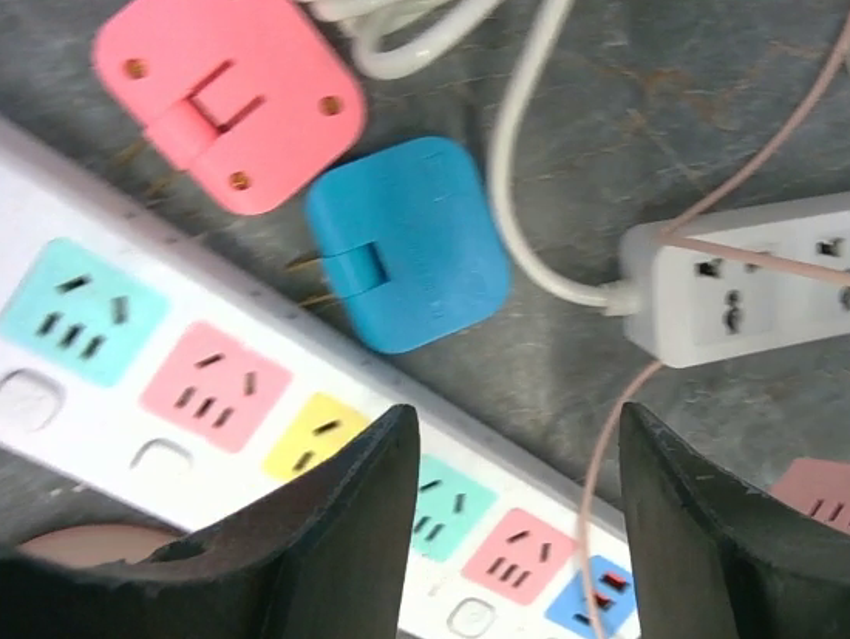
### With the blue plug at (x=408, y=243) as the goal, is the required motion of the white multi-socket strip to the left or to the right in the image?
left

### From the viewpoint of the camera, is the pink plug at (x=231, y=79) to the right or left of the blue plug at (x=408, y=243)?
left

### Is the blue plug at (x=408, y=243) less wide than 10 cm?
yes

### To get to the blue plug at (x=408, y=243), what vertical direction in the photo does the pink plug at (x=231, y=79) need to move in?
down

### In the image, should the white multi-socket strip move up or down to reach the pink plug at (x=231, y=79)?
up

